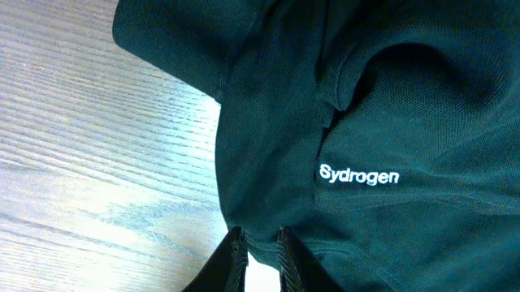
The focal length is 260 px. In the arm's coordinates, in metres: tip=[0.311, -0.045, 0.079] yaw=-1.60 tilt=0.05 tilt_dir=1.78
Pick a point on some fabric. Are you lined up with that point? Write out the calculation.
Fabric: at (363, 88)
Spot straight below the gripper: (267, 144)
Gap right in the image: about 0.046 m
Gap up in the image: about 0.042 m
Image right, in the arm's axes = (cos(yaw), sin(yaw)) = (cos(-1.60), sin(-1.60)) = (-0.029, -1.000)
Image up, in the arm's axes = (-sin(yaw), cos(yaw)) = (1.000, -0.029)
Move = gap right * image right + gap up * image up = 0.046 * (-0.029, -1.000) + 0.042 * (1.000, -0.029) = (0.041, -0.047) m
Goal = tip + move = (0.311, -0.045) + (0.041, -0.047) = (0.352, -0.092) m
Length of the move = sqrt(0.041^2 + (-0.047)^2) = 0.062 m
Lined up (within 0.02 m)? 0.062 >= 0.02, so no
